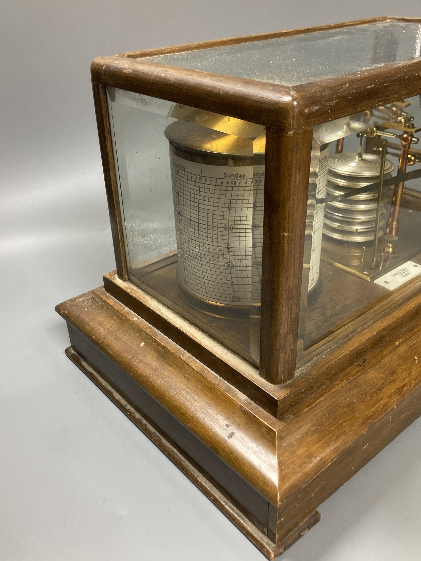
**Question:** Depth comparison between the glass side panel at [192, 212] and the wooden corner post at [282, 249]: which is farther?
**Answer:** I'd go with the glass side panel.

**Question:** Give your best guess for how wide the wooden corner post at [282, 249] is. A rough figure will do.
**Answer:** Roughly 2 cm.

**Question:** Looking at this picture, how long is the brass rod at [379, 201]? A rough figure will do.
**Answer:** It's about 8 cm long.

